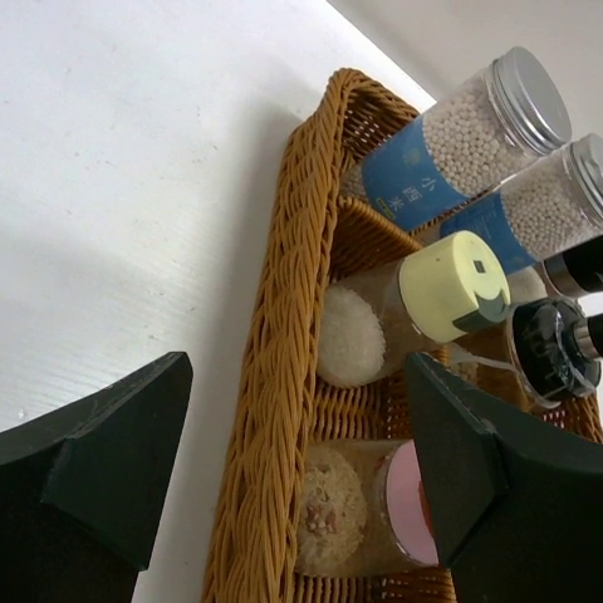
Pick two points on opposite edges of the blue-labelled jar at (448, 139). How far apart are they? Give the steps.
Real span: about 5.7 cm
Endpoints: (428, 110), (485, 191)
Span in the image = sqrt((485 - 428)^2 + (191 - 110)^2) = 99 px
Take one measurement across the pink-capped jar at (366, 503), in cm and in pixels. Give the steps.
Real span: about 5.6 cm
Endpoints: (366, 441), (366, 575)
Span in the image = 575 - 441 = 134 px
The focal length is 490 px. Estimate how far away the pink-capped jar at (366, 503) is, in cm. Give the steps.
Depth = focal length * real span / span in the image = 490 * 5.6 / 134 = 20.5 cm
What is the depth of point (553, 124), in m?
0.248
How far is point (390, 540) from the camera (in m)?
0.185
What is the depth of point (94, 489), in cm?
8.6
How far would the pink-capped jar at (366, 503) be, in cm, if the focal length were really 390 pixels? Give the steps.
Depth = focal length * real span / span in the image = 390 * 5.6 / 134 = 16.3 cm
